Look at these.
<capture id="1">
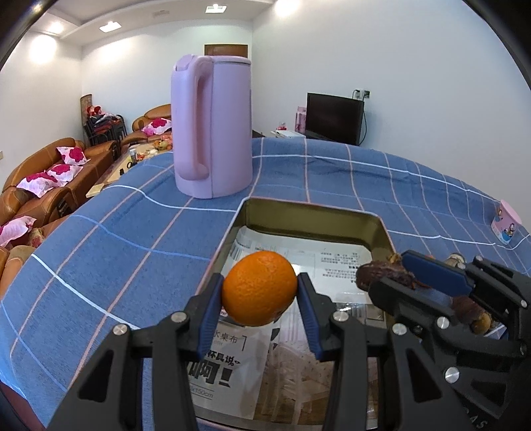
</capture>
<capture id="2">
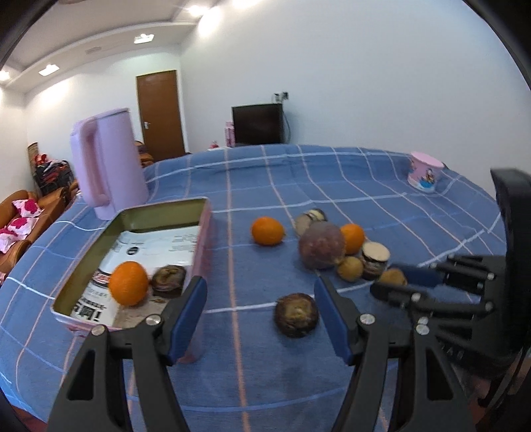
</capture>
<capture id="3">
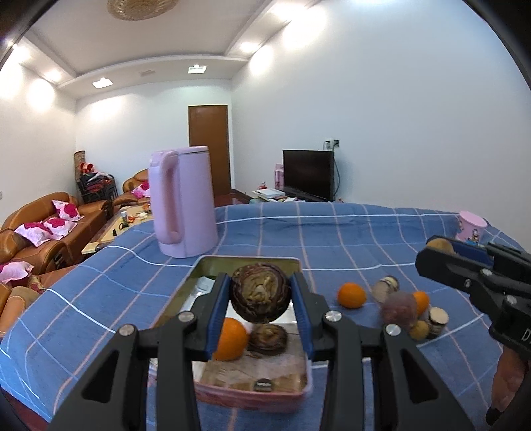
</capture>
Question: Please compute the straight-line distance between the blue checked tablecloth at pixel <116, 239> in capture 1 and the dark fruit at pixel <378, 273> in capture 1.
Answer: 262 millimetres

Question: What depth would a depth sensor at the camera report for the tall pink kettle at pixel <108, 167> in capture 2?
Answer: 289 millimetres

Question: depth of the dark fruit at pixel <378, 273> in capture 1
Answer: 100 millimetres

